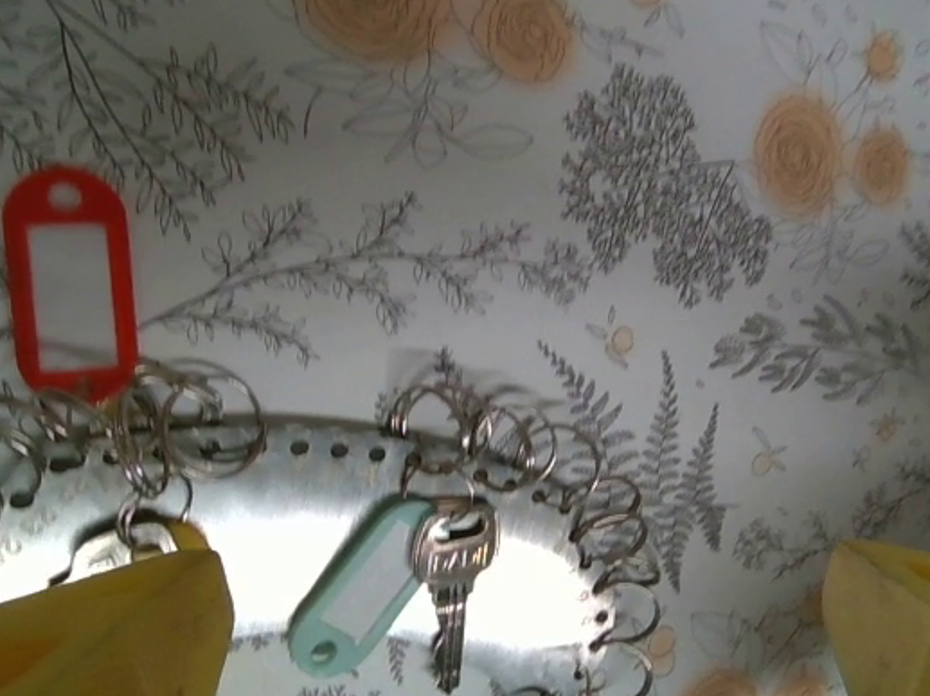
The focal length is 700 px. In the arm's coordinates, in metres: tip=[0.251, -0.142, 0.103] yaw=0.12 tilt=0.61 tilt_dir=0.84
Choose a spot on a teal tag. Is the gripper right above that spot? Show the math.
Teal tag: pixel (348, 594)
Spot straight below the gripper: (354, 440)
Offset right in the image ≈ -0.003 m
Offset up in the image ≈ -0.039 m
Image right, in the arm's axes = (cos(yaw), sin(yaw)) = (cos(0.12), sin(0.12)) = (0.993, 0.120)
Image up, in the arm's axes = (-sin(yaw), cos(yaw)) = (-0.120, 0.993)
Move = offset right · image right + offset up · image up = -0.003 · (0.993, 0.120) + (-0.039) · (-0.120, 0.993) = (0.002, -0.039) m
New position = tip + move = (0.251, -0.142) + (0.002, -0.039) = (0.253, -0.181) m
Length of the move = √(0.002² + (-0.039)²) = 0.039 m
Lined up (within 0.02 m)? 0.039 ≥ 0.02, so no
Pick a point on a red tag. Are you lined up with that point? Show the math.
Red tag: pixel (67, 274)
Spot straight below the gripper: (354, 440)
Offset right in the image ≈ -0.059 m
Offset up in the image ≈ 0.042 m
Image right, in the arm's axes = (cos(yaw), sin(yaw)) = (cos(0.12), sin(0.12)) = (0.993, 0.120)
Image up, in the arm's axes = (-sin(yaw), cos(yaw)) = (-0.120, 0.993)
Move = offset right · image right + offset up · image up = -0.059 · (0.993, 0.120) + 0.042 · (-0.120, 0.993) = (-0.064, 0.035) m
New position = tip + move = (0.251, -0.142) + (-0.064, 0.035) = (0.187, -0.107) m
Length of the move = √((-0.064)² + 0.035²) = 0.073 m
Lined up (within 0.02 m)? 0.073 ≥ 0.02, so no
